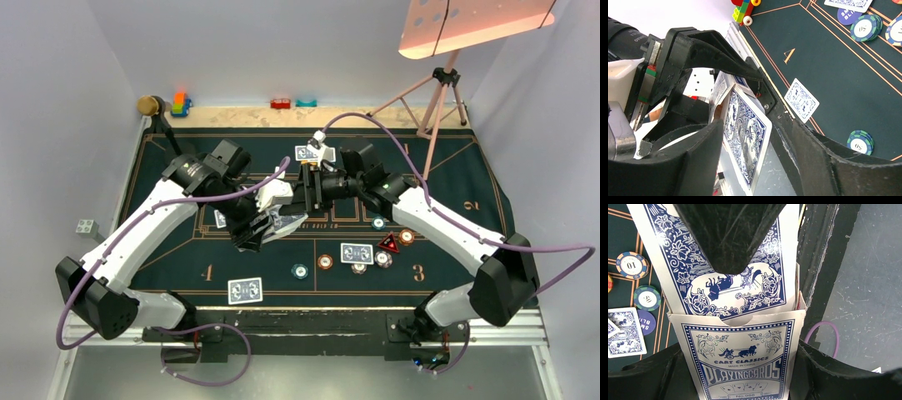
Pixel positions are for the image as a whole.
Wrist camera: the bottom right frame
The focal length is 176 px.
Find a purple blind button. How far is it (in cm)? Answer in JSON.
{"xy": [645, 322], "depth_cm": 29.8}
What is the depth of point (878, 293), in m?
0.415
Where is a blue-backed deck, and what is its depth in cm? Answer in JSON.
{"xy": [758, 298], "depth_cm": 8.8}
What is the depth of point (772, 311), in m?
0.092
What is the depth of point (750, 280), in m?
0.084
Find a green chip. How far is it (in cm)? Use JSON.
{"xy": [646, 298], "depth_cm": 28.0}
